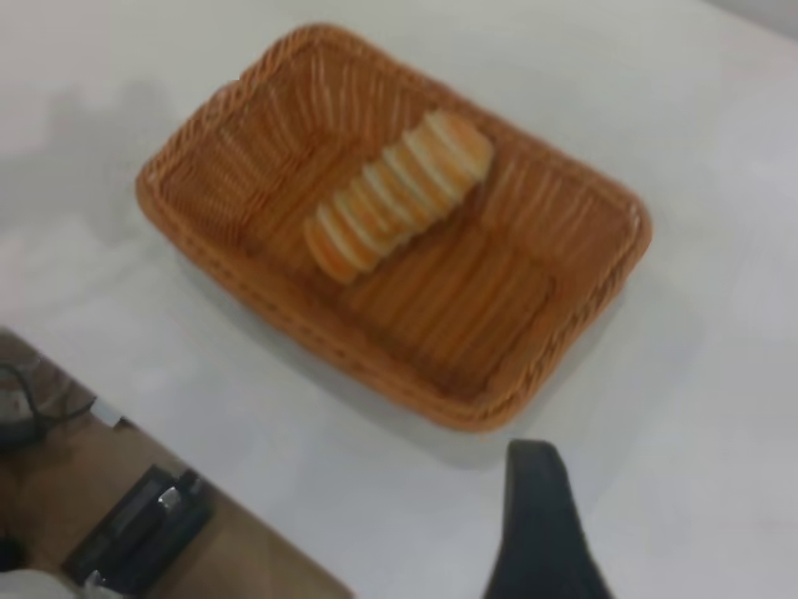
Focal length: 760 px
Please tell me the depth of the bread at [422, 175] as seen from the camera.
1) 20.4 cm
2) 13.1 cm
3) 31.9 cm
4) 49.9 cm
4

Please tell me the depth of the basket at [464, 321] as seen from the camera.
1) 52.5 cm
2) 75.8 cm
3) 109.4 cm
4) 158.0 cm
1

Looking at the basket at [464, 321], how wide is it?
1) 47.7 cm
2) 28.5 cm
2

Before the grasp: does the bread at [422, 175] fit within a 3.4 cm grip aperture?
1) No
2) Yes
1

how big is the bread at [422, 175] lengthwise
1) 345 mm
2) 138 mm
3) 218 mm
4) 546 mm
2

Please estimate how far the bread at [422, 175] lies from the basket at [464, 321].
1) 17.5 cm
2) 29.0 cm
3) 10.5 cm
3

